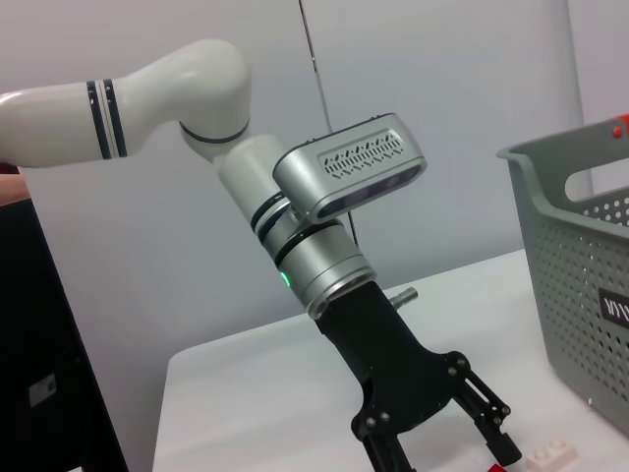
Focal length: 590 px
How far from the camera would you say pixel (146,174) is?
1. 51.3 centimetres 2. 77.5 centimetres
2.
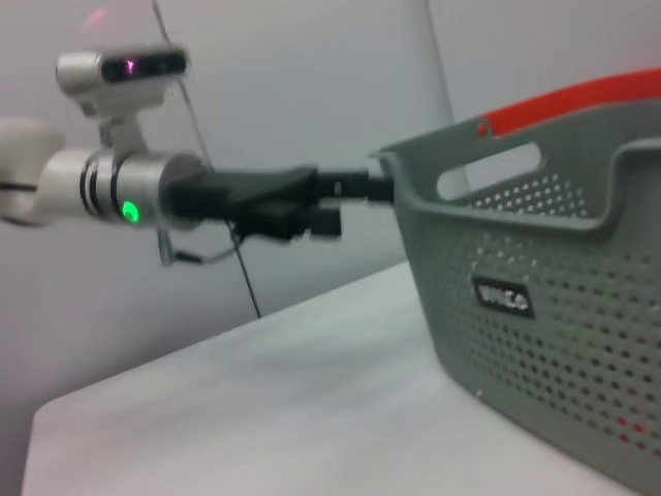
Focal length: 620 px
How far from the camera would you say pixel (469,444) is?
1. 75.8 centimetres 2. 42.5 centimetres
2.
